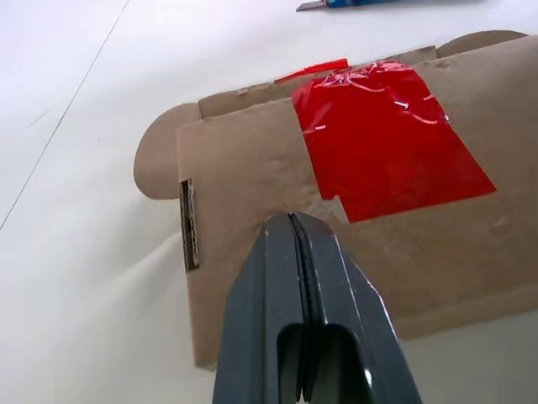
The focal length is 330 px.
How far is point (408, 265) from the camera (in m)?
0.093
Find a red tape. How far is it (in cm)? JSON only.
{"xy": [386, 134], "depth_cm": 11.6}
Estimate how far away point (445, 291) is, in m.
0.086
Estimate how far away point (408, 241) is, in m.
0.095
